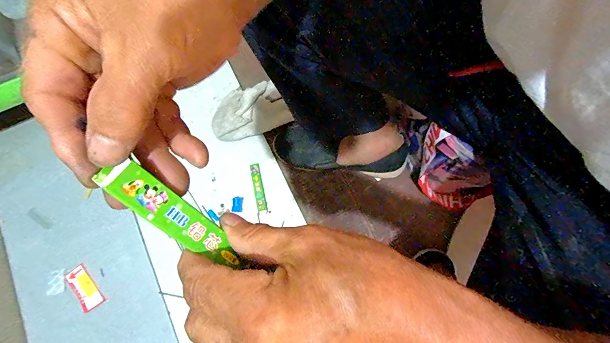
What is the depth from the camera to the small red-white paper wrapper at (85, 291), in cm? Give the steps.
Opposite edges: (71, 269), (96, 307)
Real size across the view ~ 8.7 cm
Size in the image = sqrt((96 - 71)**2 + (307 - 269)**2) = 45 px
Focal length ~ 310 px
Distance from the camera = focal length * real size / size in the image = 310 * 8.7 / 45 = 59.9 cm
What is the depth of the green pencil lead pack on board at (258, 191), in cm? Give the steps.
Opposite edges: (253, 163), (263, 211)
Real size across the view ~ 10.1 cm
Size in the image = sqrt((263 - 253)**2 + (211 - 163)**2) = 49 px
Distance from the camera = focal length * real size / size in the image = 310 * 10.1 / 49 = 63.9 cm
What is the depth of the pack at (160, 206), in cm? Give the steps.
Opposite edges: (111, 167), (240, 269)
Real size across the view ~ 8.4 cm
Size in the image = sqrt((240 - 111)**2 + (269 - 167)**2) = 164 px
Distance from the camera = focal length * real size / size in the image = 310 * 8.4 / 164 = 15.9 cm
